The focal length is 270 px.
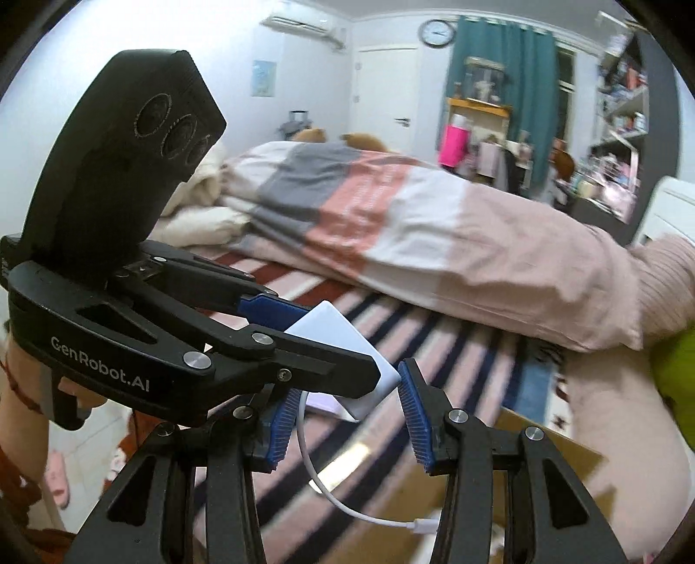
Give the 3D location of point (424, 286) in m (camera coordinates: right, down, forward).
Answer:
(0.152, -0.019, 0.514)

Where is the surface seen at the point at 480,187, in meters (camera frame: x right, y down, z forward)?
(0.346, -0.281, 0.590)

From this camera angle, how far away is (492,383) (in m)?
0.40

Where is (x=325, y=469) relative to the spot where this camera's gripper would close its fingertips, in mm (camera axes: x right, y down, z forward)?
(-28, 181, 154)

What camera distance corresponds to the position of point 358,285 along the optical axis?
604mm

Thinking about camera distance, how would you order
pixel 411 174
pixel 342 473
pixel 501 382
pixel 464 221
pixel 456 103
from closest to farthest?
pixel 342 473 < pixel 501 382 < pixel 464 221 < pixel 411 174 < pixel 456 103

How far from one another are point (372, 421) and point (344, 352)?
303mm

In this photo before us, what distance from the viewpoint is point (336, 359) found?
0.279 feet

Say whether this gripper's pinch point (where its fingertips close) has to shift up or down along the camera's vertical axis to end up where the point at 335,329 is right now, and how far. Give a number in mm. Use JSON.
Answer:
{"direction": "up", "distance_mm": 21}

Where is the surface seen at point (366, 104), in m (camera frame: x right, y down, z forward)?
(0.253, -2.433, 2.766)

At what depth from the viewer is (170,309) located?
6.5 cm

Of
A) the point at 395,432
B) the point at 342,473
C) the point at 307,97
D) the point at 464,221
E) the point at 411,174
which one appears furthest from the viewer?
the point at 307,97

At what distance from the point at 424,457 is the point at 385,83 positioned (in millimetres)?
3601

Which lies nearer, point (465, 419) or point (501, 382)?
point (465, 419)

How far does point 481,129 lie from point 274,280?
2676 millimetres

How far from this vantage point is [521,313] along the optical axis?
1.372ft

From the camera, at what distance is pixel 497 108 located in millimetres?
1759

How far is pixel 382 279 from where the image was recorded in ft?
1.83

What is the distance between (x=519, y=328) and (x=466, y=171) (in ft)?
7.46

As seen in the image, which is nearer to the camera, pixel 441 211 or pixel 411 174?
pixel 441 211

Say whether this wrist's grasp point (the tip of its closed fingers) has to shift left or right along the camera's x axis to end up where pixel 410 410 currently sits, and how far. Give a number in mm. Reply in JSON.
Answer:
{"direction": "right", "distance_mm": 23}

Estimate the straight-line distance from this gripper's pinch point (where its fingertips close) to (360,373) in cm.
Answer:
4.1

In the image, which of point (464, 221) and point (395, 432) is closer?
point (395, 432)

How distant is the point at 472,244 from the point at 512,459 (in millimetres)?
485

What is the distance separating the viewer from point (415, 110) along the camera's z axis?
2.47 m

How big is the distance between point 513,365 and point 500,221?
0.30 metres

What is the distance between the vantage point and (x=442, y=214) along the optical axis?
0.53 meters
